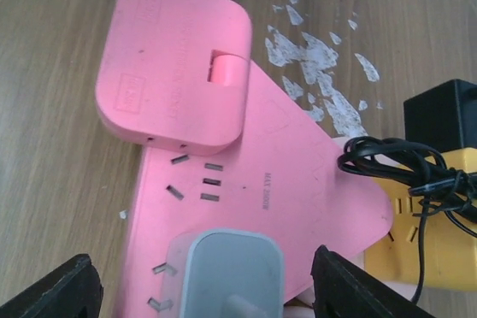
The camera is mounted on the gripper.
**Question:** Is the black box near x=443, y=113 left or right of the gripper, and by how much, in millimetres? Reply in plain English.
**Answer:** For the fingers to line up with the black box near x=443, y=113, the hand should shift 129 mm right.

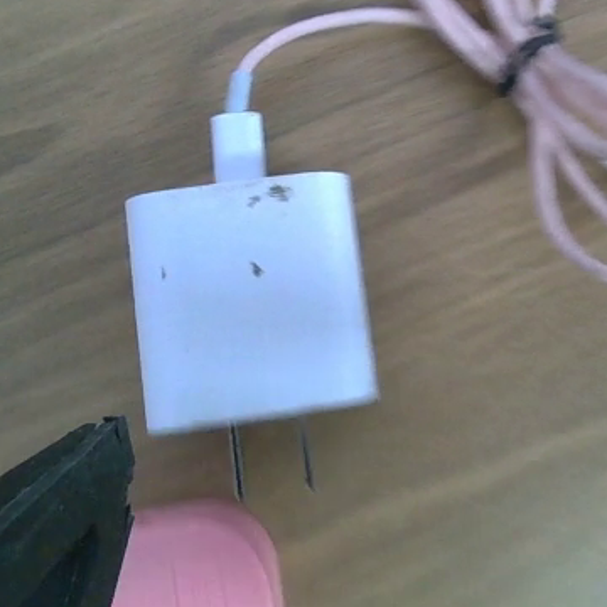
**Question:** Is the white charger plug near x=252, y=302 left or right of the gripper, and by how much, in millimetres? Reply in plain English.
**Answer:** For the fingers to line up with the white charger plug near x=252, y=302, the hand should shift 23 mm left.

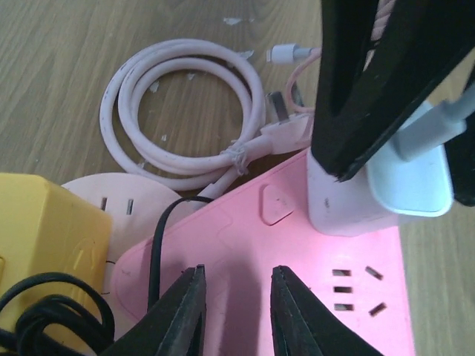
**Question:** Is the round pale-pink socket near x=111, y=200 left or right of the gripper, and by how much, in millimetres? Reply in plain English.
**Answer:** For the fingers to line up with the round pale-pink socket near x=111, y=200, the hand should shift 61 mm left.

